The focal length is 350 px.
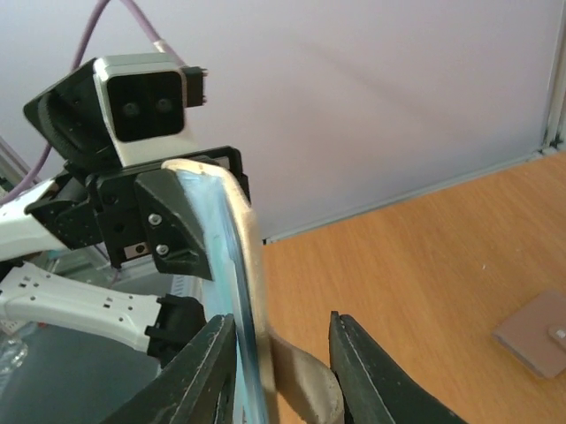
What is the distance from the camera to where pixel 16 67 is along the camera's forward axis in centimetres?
54.7

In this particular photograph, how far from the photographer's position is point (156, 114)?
19.7cm

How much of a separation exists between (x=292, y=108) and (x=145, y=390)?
2.019ft

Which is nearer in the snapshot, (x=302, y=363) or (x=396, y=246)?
(x=302, y=363)

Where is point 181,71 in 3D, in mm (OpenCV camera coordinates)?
(-55, -76, 192)

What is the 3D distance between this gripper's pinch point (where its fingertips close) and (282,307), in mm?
530

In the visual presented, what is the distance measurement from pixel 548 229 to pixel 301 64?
0.486 meters

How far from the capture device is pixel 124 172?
0.666 feet

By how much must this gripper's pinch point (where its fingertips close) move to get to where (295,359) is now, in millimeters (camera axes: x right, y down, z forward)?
(4, 9, 3)

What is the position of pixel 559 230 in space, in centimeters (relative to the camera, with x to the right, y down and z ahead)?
(44.3, 3.4, 54.6)

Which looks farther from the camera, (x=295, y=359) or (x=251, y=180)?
(x=251, y=180)

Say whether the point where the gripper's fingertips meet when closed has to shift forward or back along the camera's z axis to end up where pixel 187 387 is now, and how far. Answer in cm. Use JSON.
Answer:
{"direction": "back", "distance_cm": 3.6}

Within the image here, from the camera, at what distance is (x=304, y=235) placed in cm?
72.3

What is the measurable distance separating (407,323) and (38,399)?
0.658 m

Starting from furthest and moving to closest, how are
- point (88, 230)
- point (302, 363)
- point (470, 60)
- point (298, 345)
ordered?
point (470, 60)
point (298, 345)
point (88, 230)
point (302, 363)

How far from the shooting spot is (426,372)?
1.498 ft

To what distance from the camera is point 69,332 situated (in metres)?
0.726

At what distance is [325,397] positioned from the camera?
8.5 cm

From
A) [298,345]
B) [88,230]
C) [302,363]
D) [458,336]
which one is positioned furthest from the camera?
[298,345]

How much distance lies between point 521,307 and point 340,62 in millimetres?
467

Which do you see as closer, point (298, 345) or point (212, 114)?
point (298, 345)

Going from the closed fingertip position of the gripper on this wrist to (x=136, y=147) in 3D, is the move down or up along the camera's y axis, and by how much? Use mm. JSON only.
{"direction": "up", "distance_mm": 71}

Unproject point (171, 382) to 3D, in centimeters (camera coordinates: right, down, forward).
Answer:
(-1.9, 3.0, 6.0)

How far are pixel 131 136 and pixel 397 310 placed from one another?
18.62 inches

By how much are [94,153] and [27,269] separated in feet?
0.949

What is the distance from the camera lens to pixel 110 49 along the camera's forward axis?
21.42 inches

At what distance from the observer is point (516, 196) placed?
0.623 m
